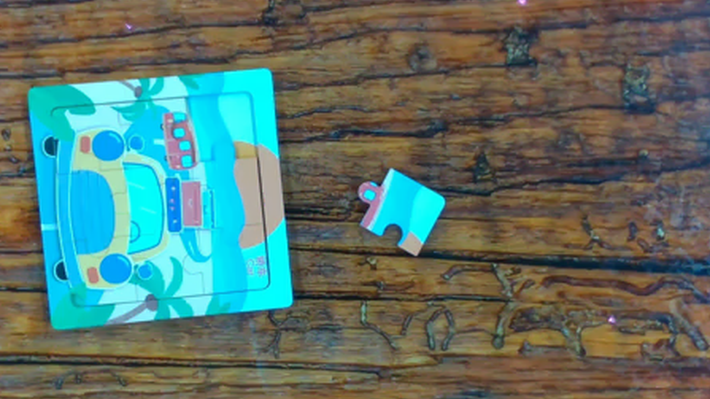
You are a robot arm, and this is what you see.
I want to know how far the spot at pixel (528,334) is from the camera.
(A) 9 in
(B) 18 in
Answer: B
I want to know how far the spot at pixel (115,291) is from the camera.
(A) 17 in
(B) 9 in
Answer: A
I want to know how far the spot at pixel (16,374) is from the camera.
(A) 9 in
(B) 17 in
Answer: B
